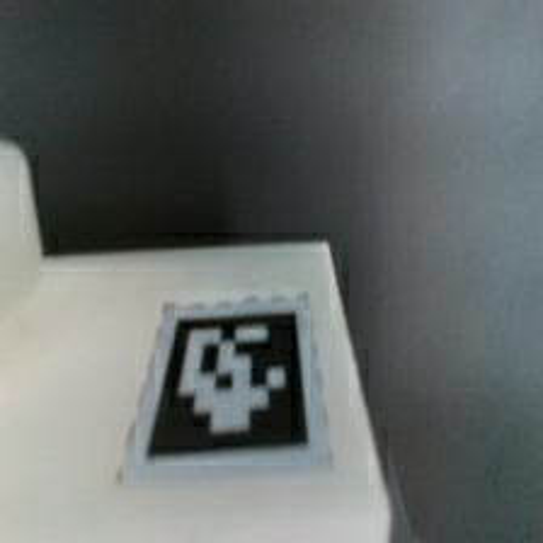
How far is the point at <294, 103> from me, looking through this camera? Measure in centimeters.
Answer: 10.2 centimetres
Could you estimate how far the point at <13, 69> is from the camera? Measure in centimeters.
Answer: 9.4 centimetres
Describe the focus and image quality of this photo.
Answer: Blurry and low resolution
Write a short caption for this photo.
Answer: A black and white square-patterned marker sits on a white surface against a dark grey background.
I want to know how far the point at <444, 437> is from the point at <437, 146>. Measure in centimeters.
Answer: 5.7 centimetres
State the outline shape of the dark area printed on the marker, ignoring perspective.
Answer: Square
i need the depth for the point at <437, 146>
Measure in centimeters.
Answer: 10.8 centimetres
